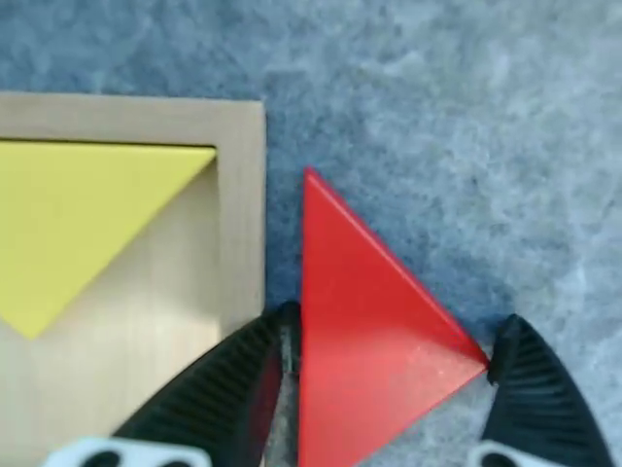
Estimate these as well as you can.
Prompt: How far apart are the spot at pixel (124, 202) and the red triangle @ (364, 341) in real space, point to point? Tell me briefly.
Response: Straight line: 6.5 cm.

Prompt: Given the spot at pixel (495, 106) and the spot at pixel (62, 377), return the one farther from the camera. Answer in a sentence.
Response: The spot at pixel (62, 377) is the farther one.

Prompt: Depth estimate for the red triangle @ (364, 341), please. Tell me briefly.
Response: 11.0 cm or so.

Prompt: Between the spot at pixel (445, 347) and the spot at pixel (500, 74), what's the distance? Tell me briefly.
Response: About 6.5 cm apart.

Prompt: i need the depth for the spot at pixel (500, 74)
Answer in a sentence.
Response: It's about 9.8 cm away.

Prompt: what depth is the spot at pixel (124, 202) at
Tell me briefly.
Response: 9.8 cm, roughly.

